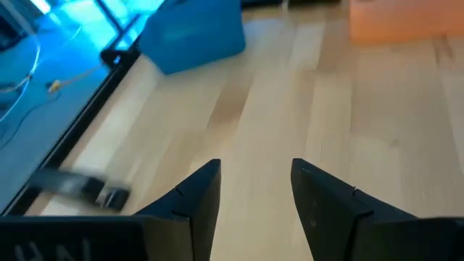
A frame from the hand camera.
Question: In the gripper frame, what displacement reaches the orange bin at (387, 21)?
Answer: 19.6 cm right / 9.0 cm up / 25.1 cm forward.

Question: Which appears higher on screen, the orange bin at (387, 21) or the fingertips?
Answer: The orange bin at (387, 21).

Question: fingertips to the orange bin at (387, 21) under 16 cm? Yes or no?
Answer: No.

